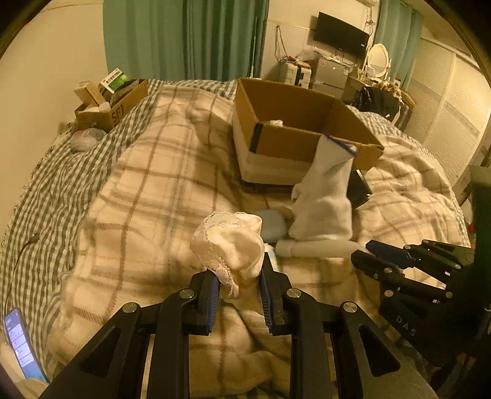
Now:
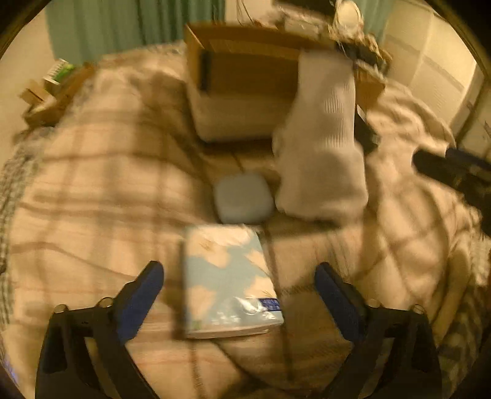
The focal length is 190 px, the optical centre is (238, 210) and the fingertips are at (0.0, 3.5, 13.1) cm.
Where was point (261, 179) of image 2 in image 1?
[280, 215]
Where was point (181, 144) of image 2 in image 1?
[227, 180]
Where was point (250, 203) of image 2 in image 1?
[270, 230]
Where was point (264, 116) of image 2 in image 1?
[290, 172]
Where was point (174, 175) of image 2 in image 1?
[221, 202]
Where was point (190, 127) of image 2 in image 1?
[235, 168]
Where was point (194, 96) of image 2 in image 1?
[243, 148]
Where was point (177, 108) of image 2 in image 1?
[226, 150]
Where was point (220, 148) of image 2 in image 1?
[254, 188]
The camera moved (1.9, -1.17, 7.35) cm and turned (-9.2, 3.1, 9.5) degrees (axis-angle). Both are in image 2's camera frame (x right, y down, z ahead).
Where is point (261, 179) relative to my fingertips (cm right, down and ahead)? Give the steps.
Same point in image 1: (280, 215)
Lens distortion: small
Without the rotation = (280, 215) rotated by (9.2, -3.1, -9.5) degrees = (267, 178)
Disparity in x = 267 - 261 = 6 px, too small to triangulate
Depth by eye ≈ 16.9 cm
Right of the camera = (x - centre x) · depth / focal length = (261 - 238) · 16.9 / 190 = 2.0 cm
Down from the camera = (y - centre y) · depth / focal length = (179 - 210) · 16.9 / 190 = -2.8 cm
From the fingertips = (right, down, depth) - fingertips = (2.0, -2.8, 16.9) - (0.0, 3.5, 13.1) = (2.0, -6.3, 3.8) cm
Between the fingers? no
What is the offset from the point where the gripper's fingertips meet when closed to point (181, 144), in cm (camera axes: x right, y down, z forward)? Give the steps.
Same point in image 1: (227, 180)
Lens distortion: too large to triangulate
Depth by eye ≈ 17.6 cm
Right of the camera ≈ -5.7 cm
Down from the camera ≈ -6.6 cm
From the fingertips = (right, down, depth) - fingertips = (-5.7, -6.6, 17.6) - (0.0, 3.5, 13.1) = (-5.7, -10.1, 4.5) cm
Between the fingers? no
